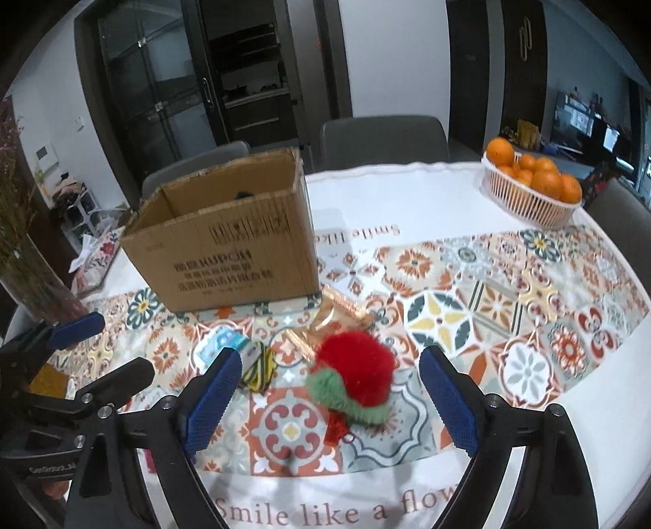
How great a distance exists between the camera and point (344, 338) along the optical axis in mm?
215

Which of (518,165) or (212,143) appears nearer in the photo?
(518,165)

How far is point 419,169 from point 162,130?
1522 mm

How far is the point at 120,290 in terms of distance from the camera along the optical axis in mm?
394

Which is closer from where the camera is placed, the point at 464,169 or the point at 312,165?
the point at 464,169

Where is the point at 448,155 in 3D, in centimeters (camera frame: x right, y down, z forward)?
(34.8, -36.4, 60.9)

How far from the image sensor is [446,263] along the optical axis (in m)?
0.339

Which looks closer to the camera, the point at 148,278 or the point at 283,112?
the point at 148,278

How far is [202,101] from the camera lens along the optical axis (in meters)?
1.025

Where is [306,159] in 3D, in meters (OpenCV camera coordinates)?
(-0.152, -0.815, 1.549)

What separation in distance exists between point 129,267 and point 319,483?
0.567 meters

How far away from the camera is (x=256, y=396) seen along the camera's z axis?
246 millimetres

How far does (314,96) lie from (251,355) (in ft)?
5.044

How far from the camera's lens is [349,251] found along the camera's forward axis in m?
0.377

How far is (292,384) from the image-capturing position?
0.827ft

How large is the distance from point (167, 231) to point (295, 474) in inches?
10.92

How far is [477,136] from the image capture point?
2.180 m
